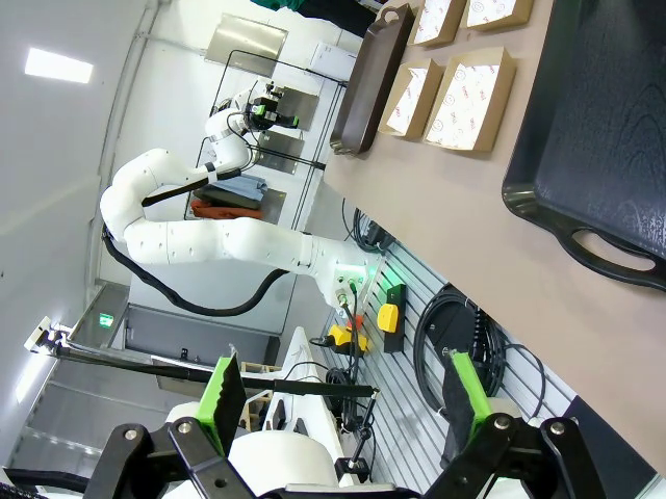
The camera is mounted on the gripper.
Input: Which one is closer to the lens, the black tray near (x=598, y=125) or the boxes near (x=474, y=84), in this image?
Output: the black tray
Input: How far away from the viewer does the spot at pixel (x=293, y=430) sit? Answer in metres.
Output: approximately 1.1 m
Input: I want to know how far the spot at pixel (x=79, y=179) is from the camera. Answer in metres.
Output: approximately 3.1 m
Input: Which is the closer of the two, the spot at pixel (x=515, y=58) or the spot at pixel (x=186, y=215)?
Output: the spot at pixel (x=515, y=58)
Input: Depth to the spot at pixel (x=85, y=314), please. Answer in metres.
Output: approximately 4.0 m
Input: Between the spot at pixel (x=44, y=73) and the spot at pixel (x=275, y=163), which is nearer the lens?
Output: the spot at pixel (x=44, y=73)
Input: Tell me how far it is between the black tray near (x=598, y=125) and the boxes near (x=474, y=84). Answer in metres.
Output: approximately 0.2 m
